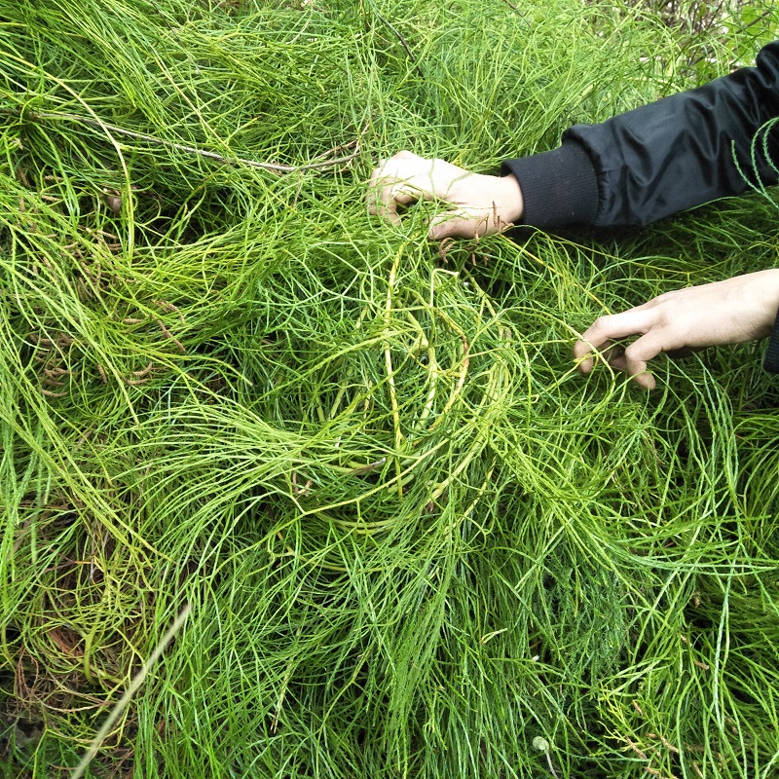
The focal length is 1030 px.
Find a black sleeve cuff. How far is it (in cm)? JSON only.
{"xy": [557, 186], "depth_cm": 98.2}
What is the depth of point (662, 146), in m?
0.99
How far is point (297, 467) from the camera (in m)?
0.86
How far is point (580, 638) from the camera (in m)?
0.91
